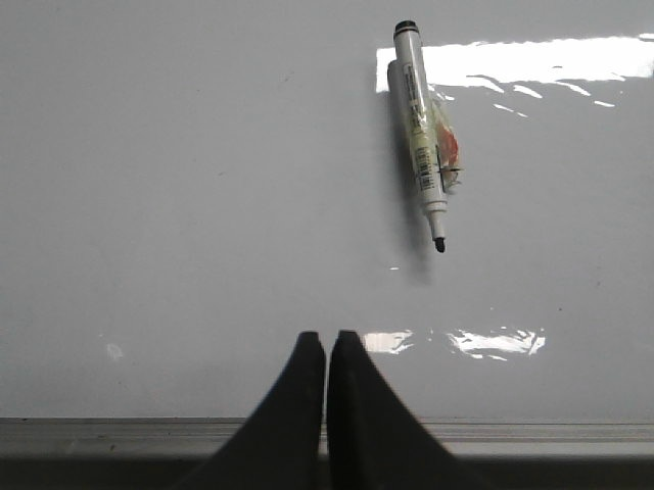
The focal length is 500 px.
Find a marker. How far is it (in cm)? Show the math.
Location: (407, 76)
Opposite edges: (398, 24), (441, 251)
Apparent size = √((441 - 398)² + (251 - 24)²) = 231 px
True size ≈ 13.5 cm
Depth = focal length · true size / apparent size = 500 · 13.5 / 231 = 29.2 cm
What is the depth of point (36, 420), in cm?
25.7
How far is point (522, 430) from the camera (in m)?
0.26
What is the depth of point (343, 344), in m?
0.10
